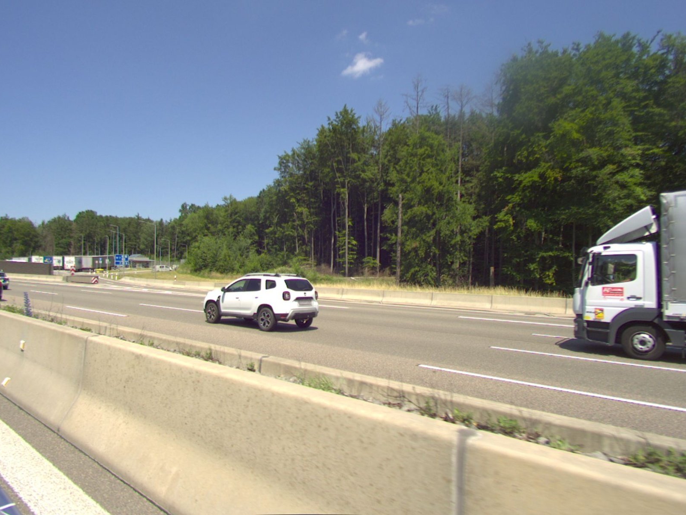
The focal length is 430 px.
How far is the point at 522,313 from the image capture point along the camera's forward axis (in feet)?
72.6

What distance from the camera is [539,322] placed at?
17513 mm

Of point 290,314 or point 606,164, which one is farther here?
point 606,164

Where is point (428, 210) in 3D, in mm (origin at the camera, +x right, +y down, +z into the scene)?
(8924, -4744, 45784)

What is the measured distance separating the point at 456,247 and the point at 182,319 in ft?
123

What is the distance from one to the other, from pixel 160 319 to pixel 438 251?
36.5 m

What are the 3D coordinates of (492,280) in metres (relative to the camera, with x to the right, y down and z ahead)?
(18.04, 2.72, 53.27)

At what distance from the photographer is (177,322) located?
1409cm

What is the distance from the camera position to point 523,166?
151ft

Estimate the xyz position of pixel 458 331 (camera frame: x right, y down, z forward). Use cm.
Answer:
(362, 227, 1385)

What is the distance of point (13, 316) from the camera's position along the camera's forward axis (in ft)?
26.4

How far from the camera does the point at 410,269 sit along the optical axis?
4762 centimetres

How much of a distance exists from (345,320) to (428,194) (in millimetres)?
42570

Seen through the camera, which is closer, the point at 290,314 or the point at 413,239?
the point at 290,314

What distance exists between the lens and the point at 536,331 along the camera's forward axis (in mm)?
14560

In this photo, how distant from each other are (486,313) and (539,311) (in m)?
2.82

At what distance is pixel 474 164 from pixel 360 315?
5624 centimetres

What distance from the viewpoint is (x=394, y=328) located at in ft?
46.7

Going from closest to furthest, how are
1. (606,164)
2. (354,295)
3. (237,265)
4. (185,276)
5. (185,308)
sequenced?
(354,295), (185,308), (606,164), (237,265), (185,276)

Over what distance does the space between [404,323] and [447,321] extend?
6.82 feet

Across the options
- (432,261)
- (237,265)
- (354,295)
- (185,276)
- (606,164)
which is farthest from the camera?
(185,276)

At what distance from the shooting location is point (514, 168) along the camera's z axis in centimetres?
4635
